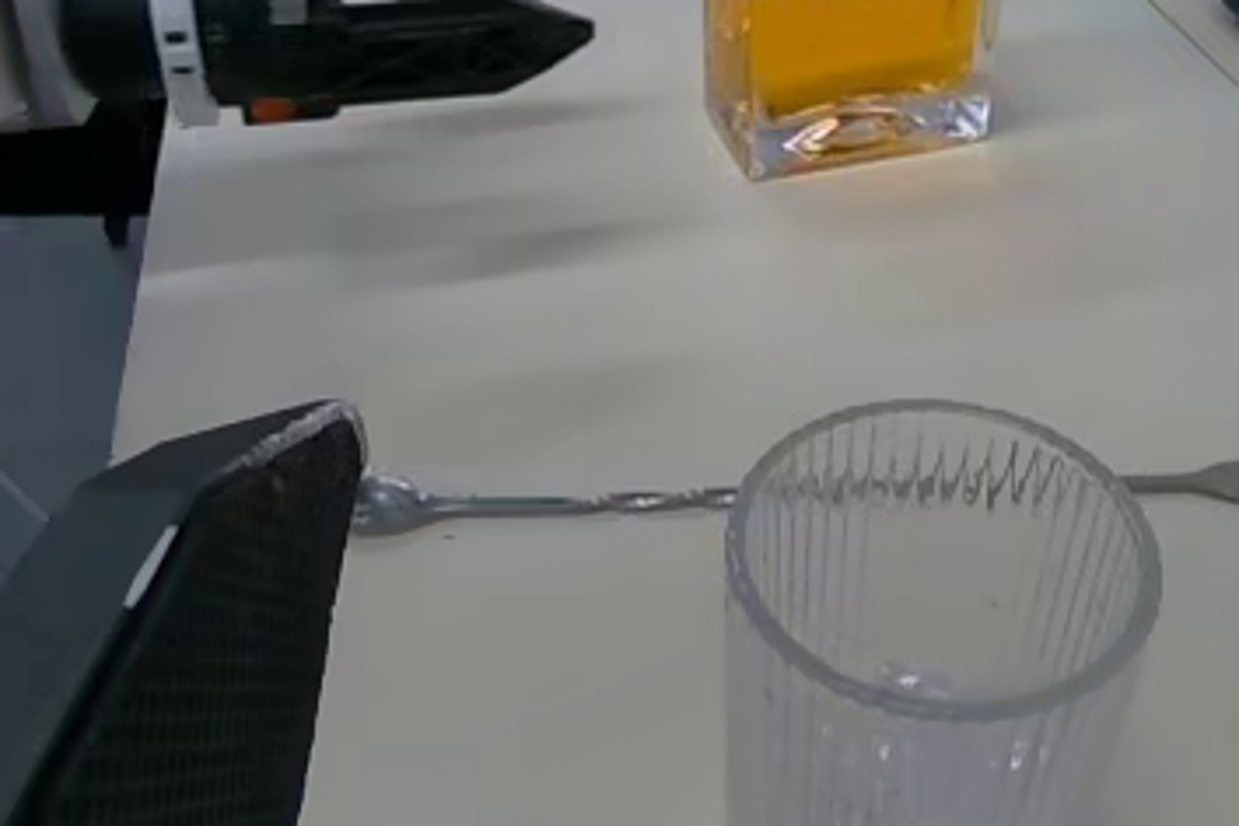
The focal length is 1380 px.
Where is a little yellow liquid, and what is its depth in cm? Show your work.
Location: (852, 22)
Edges: (712, 33), (978, 33)
Apparent size = 978 - 712 = 266 px
Physical size ~ 8.8 cm
Depth = focal length * physical size / apparent size = 1380 * 8.8 / 266 = 45.7 cm
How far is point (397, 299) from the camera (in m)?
0.411
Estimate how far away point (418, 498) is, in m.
0.344
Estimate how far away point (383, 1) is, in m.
0.400
